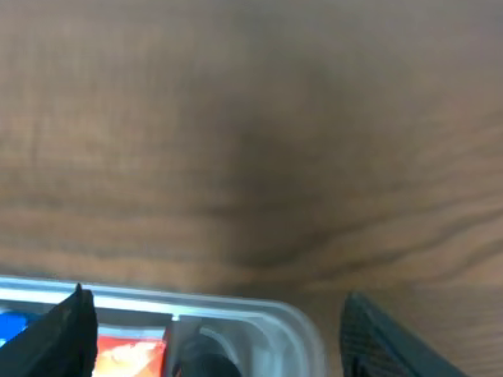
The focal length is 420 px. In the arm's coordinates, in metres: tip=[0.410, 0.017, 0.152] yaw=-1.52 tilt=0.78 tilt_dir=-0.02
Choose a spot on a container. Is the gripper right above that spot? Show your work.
Container: pixel (266, 334)
Where the gripper would land: (205, 325)
Error right in the picture: about 0.025 m
Error up in the picture: about -0.003 m
Picture right, in the arm's axes = (cos(yaw), sin(yaw)) = (cos(-1.52), sin(-1.52)) = (0.051, -0.999)
Picture up, in the arm's axes = (-sin(yaw), cos(yaw)) = (0.999, 0.051)
Move = error right * picture right + error up * picture up = 0.025 * (0.051, -0.999) + (-0.003) * (0.999, 0.051) = (-0.002, -0.025) m
Target = tip + move = (0.410, 0.017) + (-0.002, -0.025) = (0.408, -0.008) m
Distance to move = sqrt((-0.002)^2 + (-0.025)^2) = 0.025 m
Lined up (within 0.02 m)? 0.025 >= 0.02, so no
